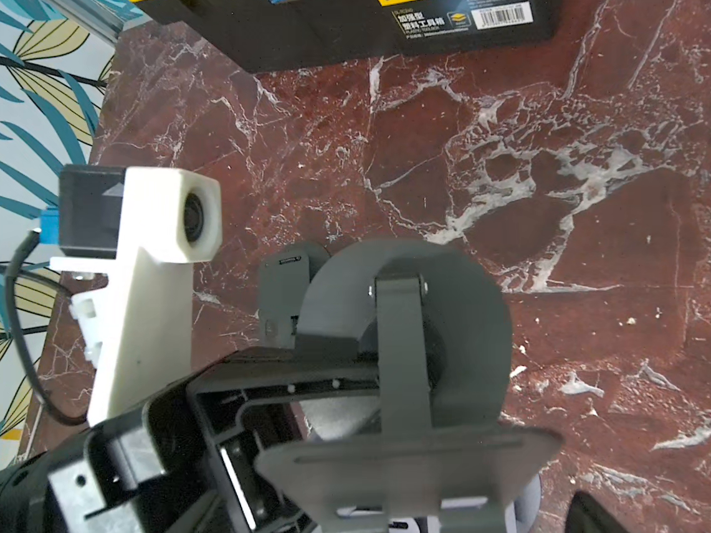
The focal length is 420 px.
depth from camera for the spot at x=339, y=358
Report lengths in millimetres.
156mm or so.

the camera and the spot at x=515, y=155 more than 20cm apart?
Yes

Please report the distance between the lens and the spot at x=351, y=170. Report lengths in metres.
About 0.394m.

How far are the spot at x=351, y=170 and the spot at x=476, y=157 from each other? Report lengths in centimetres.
About 11.8cm apart.

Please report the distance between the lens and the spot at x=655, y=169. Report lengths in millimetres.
263mm from the camera.

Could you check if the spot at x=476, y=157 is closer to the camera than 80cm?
Yes

